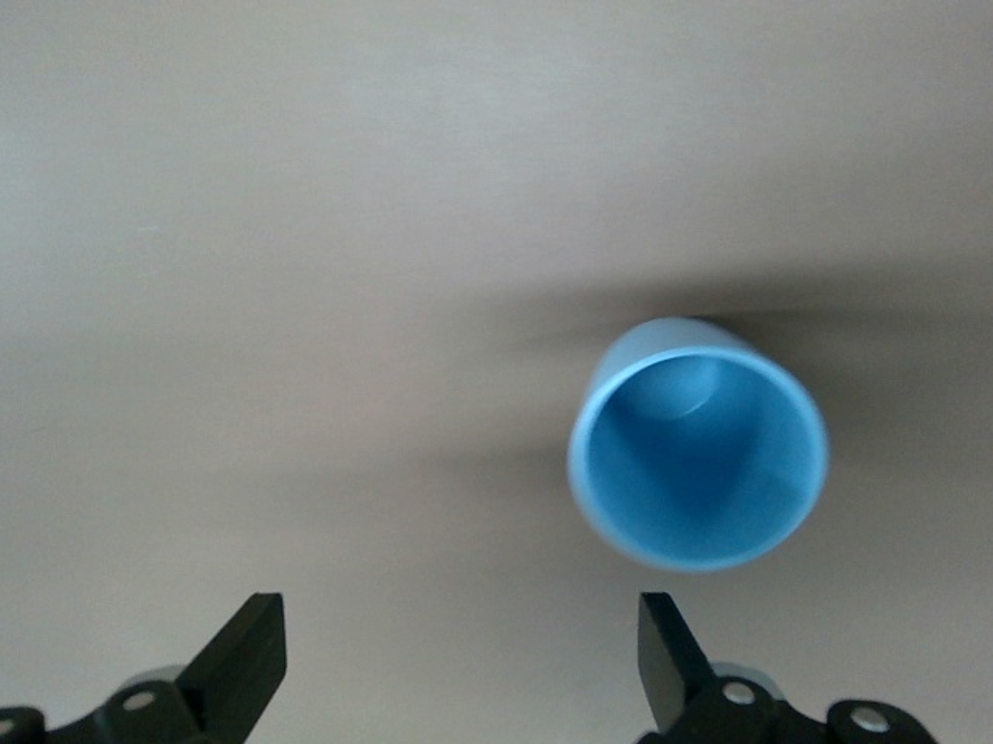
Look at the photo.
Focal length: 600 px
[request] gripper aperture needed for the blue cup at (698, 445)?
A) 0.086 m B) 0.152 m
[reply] A
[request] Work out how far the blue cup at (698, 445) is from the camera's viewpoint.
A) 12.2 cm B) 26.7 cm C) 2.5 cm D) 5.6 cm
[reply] B
